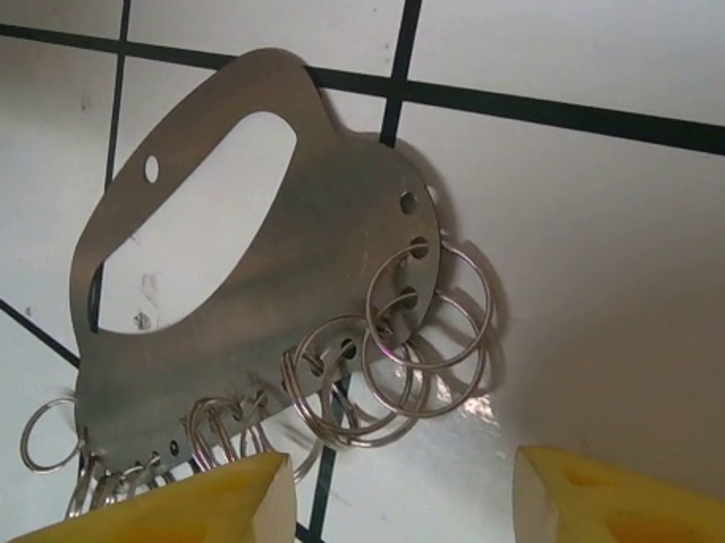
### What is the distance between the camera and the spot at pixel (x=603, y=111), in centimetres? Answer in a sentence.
The distance between the lens and the spot at pixel (x=603, y=111) is 9.4 centimetres.

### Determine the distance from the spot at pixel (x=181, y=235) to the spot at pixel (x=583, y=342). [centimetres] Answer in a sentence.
Taking depth into account, the spot at pixel (x=181, y=235) and the spot at pixel (x=583, y=342) are 10.7 centimetres apart.

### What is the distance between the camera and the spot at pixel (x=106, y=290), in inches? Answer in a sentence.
The z-distance from the camera to the spot at pixel (x=106, y=290) is 7.5 inches.

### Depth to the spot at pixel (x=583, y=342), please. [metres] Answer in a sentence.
Relative to the camera, the spot at pixel (x=583, y=342) sits at a depth of 0.099 metres.

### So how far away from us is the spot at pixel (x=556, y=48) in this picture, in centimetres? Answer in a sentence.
The camera sees the spot at pixel (x=556, y=48) at a depth of 9.8 centimetres.

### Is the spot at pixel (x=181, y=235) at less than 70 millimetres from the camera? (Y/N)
N

